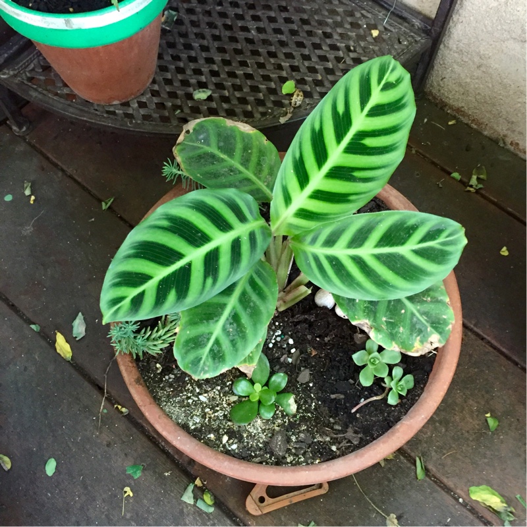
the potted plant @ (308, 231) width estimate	0.315 m
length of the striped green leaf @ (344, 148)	0.173 m
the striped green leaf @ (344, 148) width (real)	0.085 m
